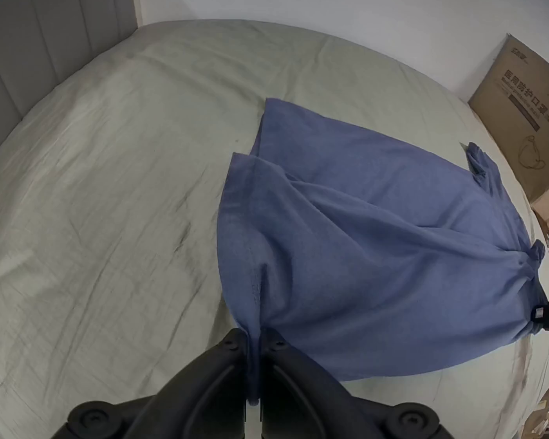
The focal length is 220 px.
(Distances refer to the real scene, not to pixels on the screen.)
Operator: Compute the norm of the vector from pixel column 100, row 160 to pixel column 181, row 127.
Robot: Roughly 10.4 centimetres.
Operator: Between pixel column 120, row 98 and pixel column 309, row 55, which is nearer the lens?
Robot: Pixel column 120, row 98 is the nearer one.
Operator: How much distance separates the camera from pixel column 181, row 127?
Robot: 23.6 centimetres.
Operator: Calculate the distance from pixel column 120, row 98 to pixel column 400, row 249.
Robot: Roughly 42.5 centimetres in a straight line.
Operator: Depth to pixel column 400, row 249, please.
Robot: Somewhere near 19.5 centimetres.
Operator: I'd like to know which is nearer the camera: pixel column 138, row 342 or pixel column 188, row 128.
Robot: Pixel column 138, row 342, I think.
